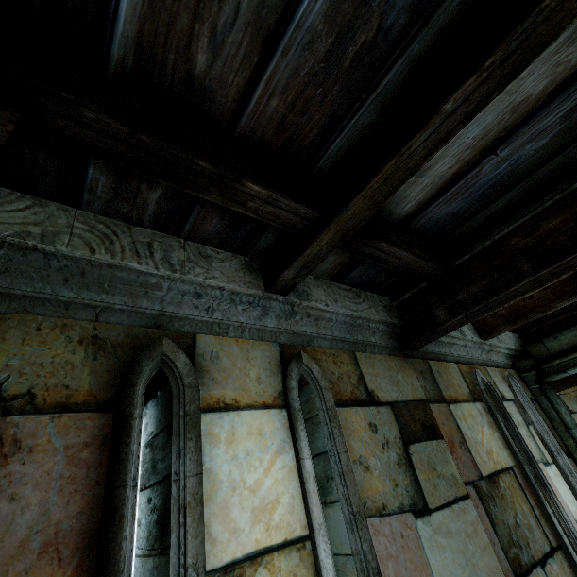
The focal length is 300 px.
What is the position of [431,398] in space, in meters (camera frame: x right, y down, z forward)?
(1.35, 1.04, 2.87)

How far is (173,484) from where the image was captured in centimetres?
132

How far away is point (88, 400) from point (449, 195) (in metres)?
2.42

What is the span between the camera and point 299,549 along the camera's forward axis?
1.47 metres

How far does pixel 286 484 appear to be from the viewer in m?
1.61

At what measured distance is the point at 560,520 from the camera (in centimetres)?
297

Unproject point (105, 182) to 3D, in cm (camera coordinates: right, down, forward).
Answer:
(-93, -54, 153)

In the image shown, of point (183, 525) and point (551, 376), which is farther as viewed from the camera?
point (551, 376)

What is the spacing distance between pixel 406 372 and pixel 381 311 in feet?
2.05

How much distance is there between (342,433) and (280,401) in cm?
47

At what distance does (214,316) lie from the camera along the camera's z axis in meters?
1.91

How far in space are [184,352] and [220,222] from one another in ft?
2.68

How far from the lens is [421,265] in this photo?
2328 mm

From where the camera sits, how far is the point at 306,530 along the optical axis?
5.05 feet

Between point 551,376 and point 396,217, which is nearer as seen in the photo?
point 396,217

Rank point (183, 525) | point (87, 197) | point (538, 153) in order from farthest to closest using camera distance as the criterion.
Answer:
point (538, 153) → point (87, 197) → point (183, 525)

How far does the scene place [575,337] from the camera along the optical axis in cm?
434

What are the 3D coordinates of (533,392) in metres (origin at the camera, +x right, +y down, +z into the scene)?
(3.56, 1.51, 4.44)

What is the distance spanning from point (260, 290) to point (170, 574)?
146 cm

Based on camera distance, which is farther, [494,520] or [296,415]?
[494,520]

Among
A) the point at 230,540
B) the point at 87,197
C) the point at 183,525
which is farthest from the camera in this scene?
the point at 87,197

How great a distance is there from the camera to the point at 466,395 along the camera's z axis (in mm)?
3296

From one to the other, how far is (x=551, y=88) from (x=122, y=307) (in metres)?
2.53
